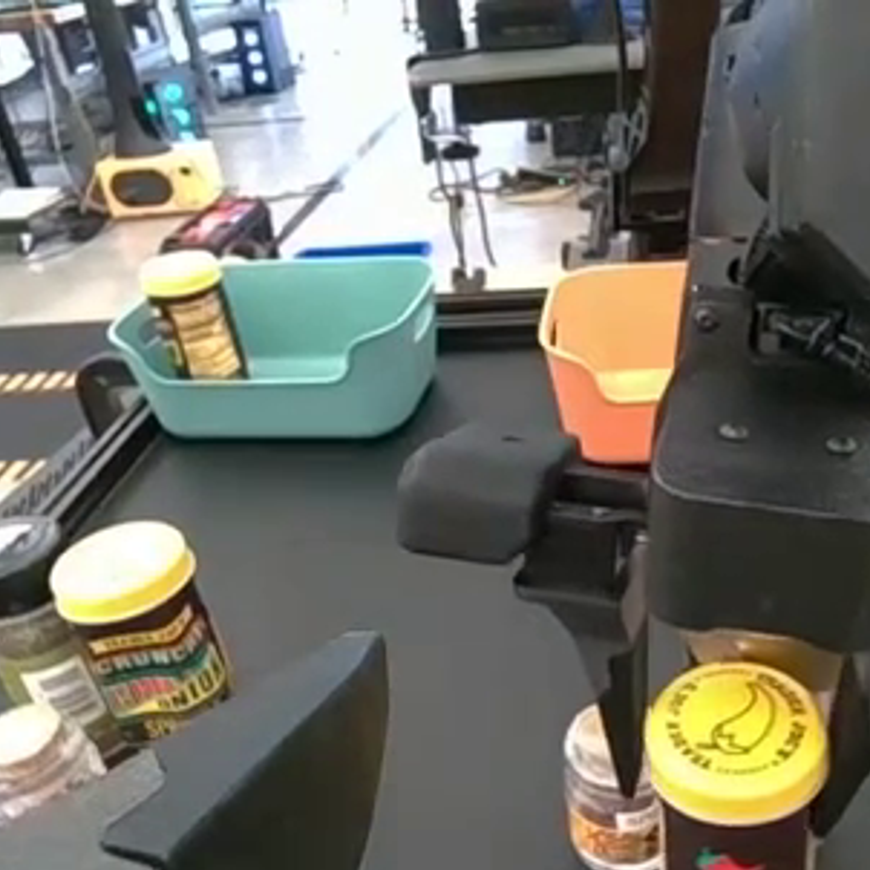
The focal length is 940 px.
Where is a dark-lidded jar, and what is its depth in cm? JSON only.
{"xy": [1, 560], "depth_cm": 36.0}
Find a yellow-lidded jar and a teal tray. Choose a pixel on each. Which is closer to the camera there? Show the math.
Yellow-lidded jar: at (738, 753), depth ≈ 25.0 cm
Teal tray: at (335, 315), depth ≈ 71.0 cm
Compare the depths: 25.0 < 71.0
Answer: yellow-lidded jar
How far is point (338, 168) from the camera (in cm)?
388.8
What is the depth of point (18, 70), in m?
4.126
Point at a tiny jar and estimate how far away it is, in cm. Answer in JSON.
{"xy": [33, 750], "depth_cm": 33.8}
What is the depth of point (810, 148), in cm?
13.4
